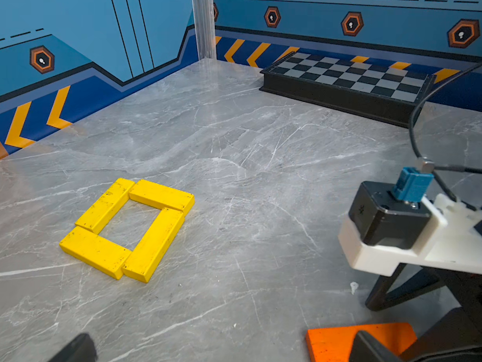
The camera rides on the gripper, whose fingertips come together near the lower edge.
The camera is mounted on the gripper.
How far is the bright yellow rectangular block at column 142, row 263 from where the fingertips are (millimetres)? 214 mm
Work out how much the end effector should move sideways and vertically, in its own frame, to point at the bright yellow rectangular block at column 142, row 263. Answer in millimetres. 90 mm to the left / 105 mm down
